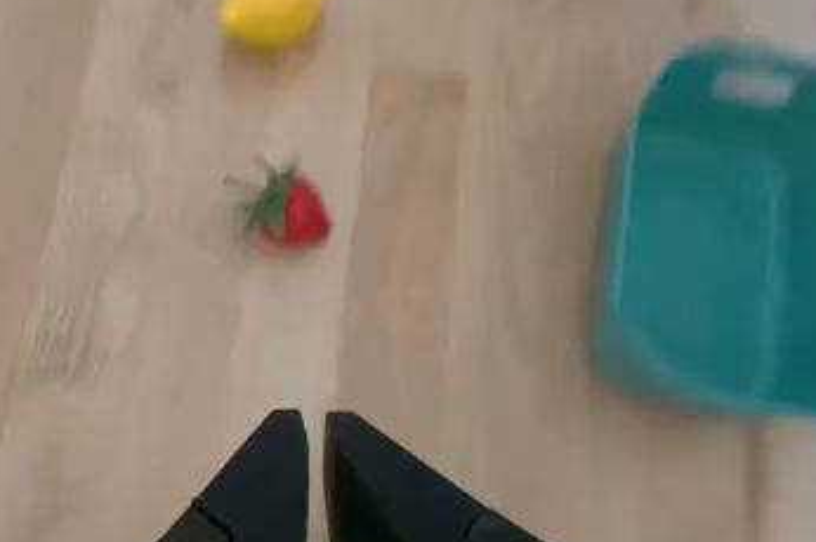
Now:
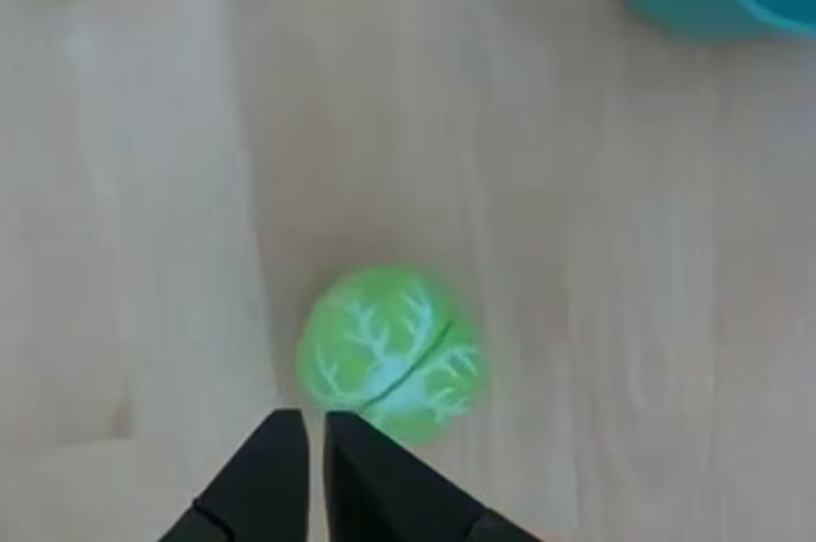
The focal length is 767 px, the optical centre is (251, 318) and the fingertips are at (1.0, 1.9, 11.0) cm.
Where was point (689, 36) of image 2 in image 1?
[631, 395]
